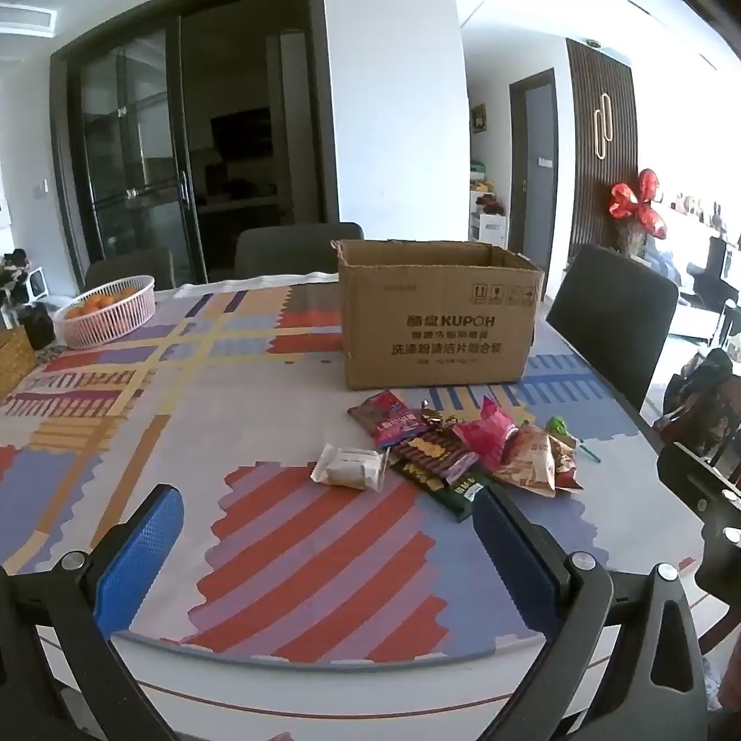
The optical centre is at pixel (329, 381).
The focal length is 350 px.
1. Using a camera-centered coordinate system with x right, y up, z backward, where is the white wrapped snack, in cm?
[1.7, -6.6, -28.8]
